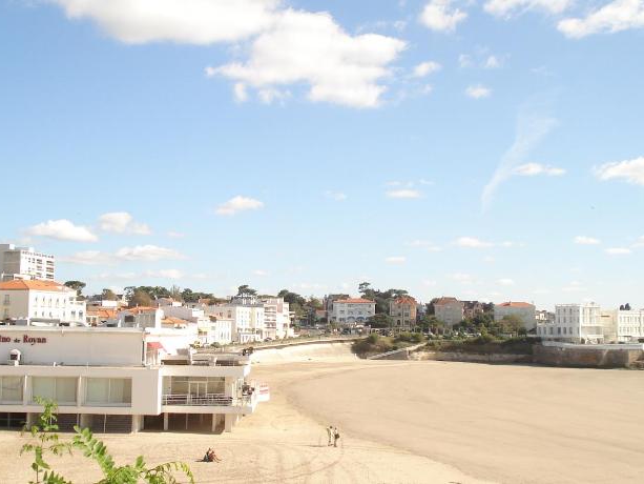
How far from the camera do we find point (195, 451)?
86.6ft

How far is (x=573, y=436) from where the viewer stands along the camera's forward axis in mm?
34849

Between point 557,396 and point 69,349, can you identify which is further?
point 557,396

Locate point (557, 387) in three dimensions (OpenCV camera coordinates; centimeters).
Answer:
(1942, 1202, 6056)

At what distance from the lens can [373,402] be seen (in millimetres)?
46537

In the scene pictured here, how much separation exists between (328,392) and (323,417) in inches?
505

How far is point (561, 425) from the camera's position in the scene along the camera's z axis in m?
38.3

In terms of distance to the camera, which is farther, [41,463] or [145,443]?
[145,443]

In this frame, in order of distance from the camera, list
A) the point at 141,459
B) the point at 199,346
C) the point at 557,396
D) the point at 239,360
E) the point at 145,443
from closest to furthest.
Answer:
the point at 141,459, the point at 145,443, the point at 239,360, the point at 557,396, the point at 199,346

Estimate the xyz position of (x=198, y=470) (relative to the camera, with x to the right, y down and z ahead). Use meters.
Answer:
(-4.06, 7.48, 23.86)

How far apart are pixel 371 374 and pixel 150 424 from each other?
4047 centimetres

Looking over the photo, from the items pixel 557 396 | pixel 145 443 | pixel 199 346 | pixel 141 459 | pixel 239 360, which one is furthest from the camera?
pixel 199 346

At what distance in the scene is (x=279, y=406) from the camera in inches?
1703

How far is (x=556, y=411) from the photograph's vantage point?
44.1 meters

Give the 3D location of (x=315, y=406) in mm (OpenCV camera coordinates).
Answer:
(-382, 9882, 43903)

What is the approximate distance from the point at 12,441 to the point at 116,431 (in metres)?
3.96

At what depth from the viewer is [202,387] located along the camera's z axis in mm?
31242

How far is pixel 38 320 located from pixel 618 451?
84.5ft

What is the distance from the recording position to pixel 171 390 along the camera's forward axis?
102 ft

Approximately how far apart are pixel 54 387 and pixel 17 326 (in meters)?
3.04

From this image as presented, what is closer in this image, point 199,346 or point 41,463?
point 41,463

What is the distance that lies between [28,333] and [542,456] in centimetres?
2162

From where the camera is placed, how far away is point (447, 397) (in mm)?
50627
